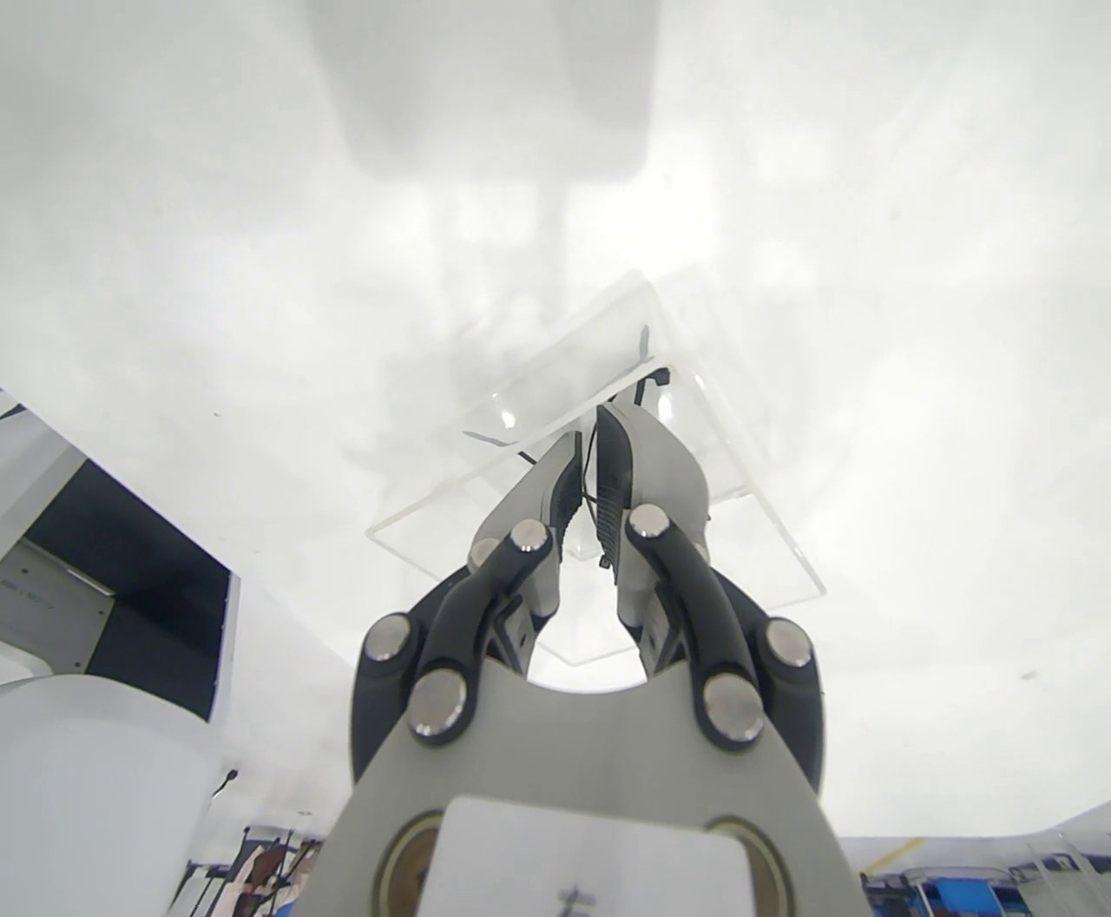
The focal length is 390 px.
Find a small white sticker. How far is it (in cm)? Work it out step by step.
Position in the image: (503, 858)
Opposite edges: (433, 856), (746, 856)
Span in pixels = 746 - 433 = 313 px
Actual span ≈ 3.5 cm
Depth = focal length × actual span / span in pixels = 390 × 3.5 / 313 = 4.4 cm
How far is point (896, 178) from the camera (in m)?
0.090
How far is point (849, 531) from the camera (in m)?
0.160
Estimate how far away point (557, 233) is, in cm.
9.9
